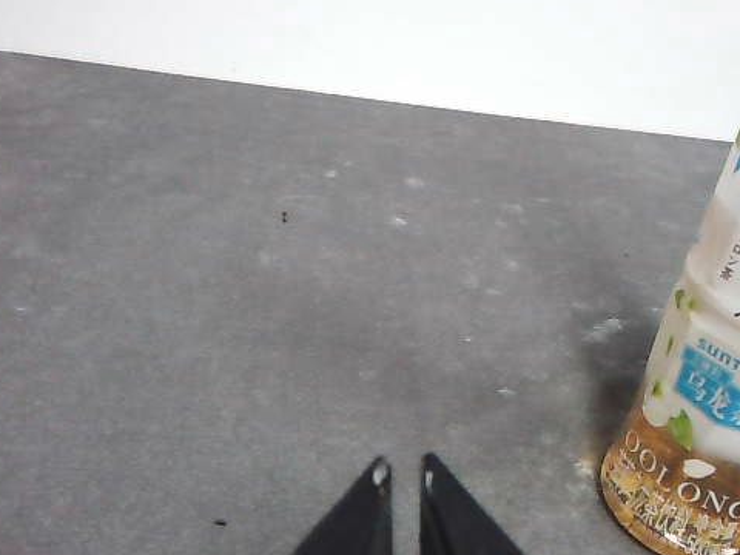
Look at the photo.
Give an estimate of the distance between pixel <87, 517> and pixel <623, 48>.
Options: 25 inches | 3 inches | 7 inches | 13 inches
25 inches
Between pixel <600, 93> and pixel <535, 196>, what's the distance?
Options: 35 inches | 9 inches | 18 inches | 4 inches
9 inches
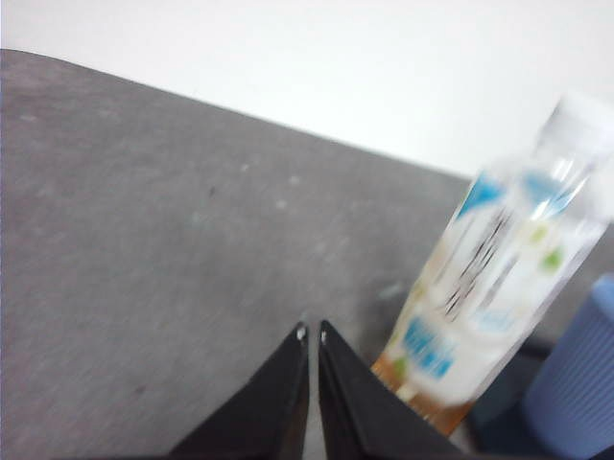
Give an estimate of the distance between pixel <204, 304> and the pale bottle at <499, 269>.
Options: 17 inches | 76 inches | 36 inches | 8 inches
8 inches
Between pixel <143, 327> and pixel <306, 67>, what's the distance?
Options: 10 inches | 20 inches | 74 inches | 38 inches
20 inches
